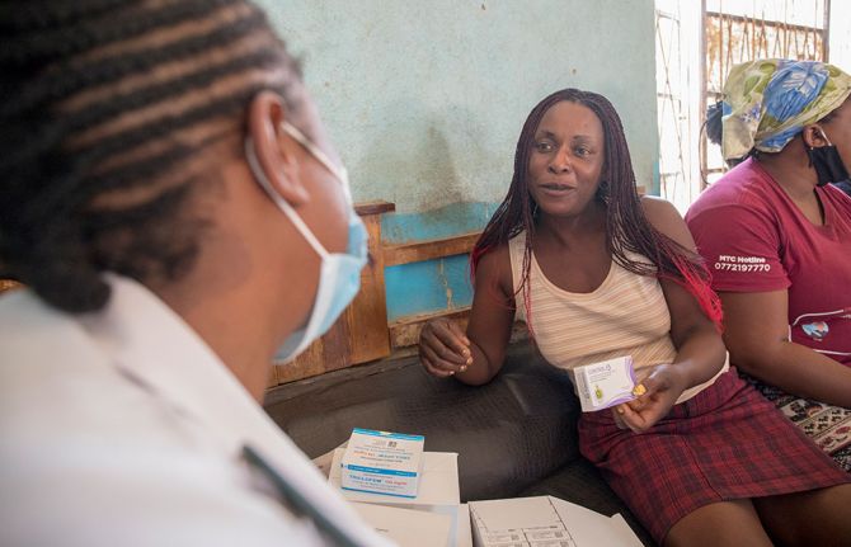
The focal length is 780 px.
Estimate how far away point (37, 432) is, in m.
0.48
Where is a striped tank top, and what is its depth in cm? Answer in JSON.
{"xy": [597, 319], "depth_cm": 123.2}
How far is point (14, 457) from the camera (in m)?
0.47
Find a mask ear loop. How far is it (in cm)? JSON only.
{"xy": [281, 201], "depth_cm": 56.9}
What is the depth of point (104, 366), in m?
0.50
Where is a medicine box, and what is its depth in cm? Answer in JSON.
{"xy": [382, 462], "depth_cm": 103.0}
